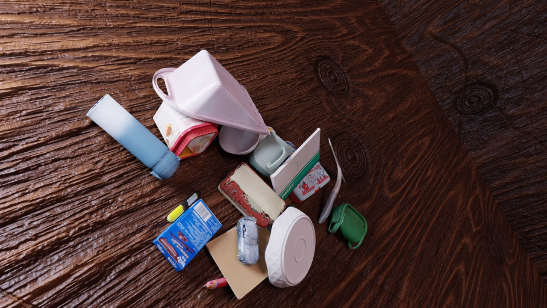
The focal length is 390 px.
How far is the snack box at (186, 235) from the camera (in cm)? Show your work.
Endpoints: (164, 257), (212, 213)
Physical size ≈ 14.6 cm
Apparent size = √((212 − 164)² + (257 − 213)²) = 65 px
Distance = focal length × physical size ÷ apparent size = 390 × 14.6 ÷ 65 = 87.6 cm
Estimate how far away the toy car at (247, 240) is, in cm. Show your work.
Endpoints: (246, 216), (249, 265)
Physical size ≈ 12.0 cm
Apparent size = √((249 − 246)² + (265 − 216)²) = 49 px
Distance = focal length × physical size ÷ apparent size = 390 × 12.0 ÷ 49 = 95.5 cm
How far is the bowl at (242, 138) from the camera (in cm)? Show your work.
Endpoints: (218, 134), (258, 143)
Physical size ≈ 11.3 cm
Apparent size = √((258 − 218)² + (143 − 134)²) = 41 px
Distance = focal length × physical size ÷ apparent size = 390 × 11.3 ÷ 41 = 107.5 cm
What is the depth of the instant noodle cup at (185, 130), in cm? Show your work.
Endpoints: (153, 116), (212, 142)
Physical size ≈ 15.5 cm
Apparent size = √((212 − 153)² + (142 − 116)²) = 64 px
Distance = focal length × physical size ÷ apparent size = 390 × 15.5 ÷ 64 = 94.5 cm
